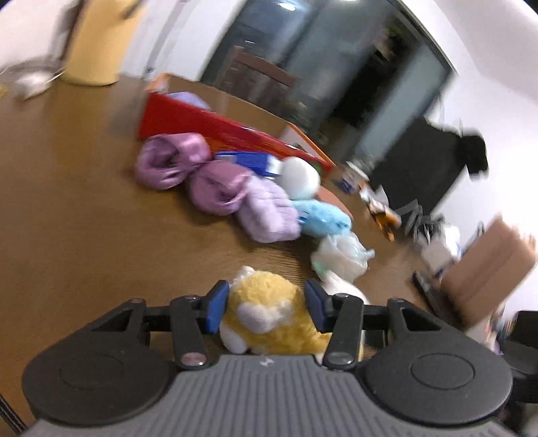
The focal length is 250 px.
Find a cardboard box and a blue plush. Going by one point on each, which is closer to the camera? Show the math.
Cardboard box: at (238, 125), depth ≈ 33.4 cm
Blue plush: at (320, 219), depth ≈ 27.0 cm
Comparison: 27.0 < 33.4
Closer: blue plush
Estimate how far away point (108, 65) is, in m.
0.364
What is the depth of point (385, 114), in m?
2.282
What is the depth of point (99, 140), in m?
0.249
